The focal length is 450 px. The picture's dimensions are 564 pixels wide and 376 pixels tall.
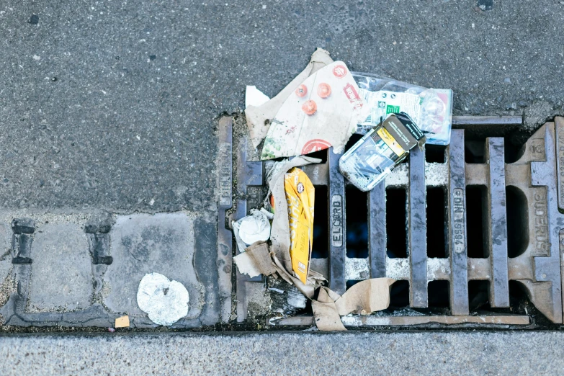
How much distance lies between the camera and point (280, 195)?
2.03m

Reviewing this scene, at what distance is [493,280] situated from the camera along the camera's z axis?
2025 mm

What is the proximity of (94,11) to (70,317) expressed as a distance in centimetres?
148

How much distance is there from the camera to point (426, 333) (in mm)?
2004

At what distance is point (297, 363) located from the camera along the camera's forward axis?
78.6 inches

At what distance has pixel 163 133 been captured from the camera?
2.15m

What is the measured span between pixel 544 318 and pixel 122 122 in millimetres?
2175

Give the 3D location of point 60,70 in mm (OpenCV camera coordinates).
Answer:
(-1085, -576, 2199)

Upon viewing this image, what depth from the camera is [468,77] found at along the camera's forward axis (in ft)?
7.15

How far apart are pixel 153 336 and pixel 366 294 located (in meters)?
0.97

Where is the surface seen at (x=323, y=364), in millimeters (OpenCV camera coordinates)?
(182, 779, 1989)

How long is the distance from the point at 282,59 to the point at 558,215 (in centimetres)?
147

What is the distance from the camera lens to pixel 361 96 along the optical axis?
83.7 inches

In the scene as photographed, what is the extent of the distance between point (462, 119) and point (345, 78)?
1.94 ft

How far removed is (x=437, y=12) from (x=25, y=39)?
2.04 metres

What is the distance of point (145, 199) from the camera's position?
2119 millimetres

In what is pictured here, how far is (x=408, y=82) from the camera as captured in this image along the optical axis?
217cm

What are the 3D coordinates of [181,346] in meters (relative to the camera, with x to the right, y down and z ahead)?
(-0.45, 0.71, 2.00)
